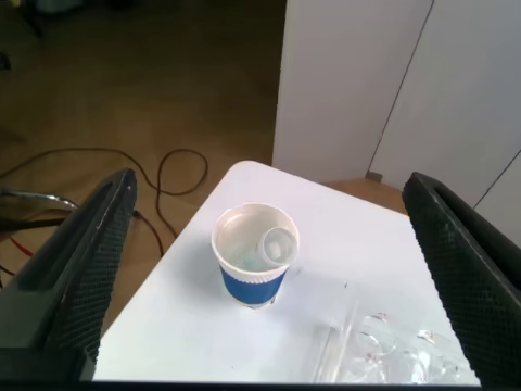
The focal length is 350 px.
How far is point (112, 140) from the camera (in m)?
1.734
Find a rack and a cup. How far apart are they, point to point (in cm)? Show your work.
Rack: pixel (385, 348), depth ≈ 30.6 cm
Cup: pixel (256, 257), depth ≈ 31.9 cm
Gap across the image ≈ 13.7 cm
Depth gap = 31.9 - 30.6 = 1.3 cm
Total distance = sqrt(gap across the image^2 + depth gap^2) = sqrt(13.7^2 + 1.3^2) = 13.8 cm
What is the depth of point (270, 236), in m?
0.323
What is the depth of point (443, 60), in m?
1.004
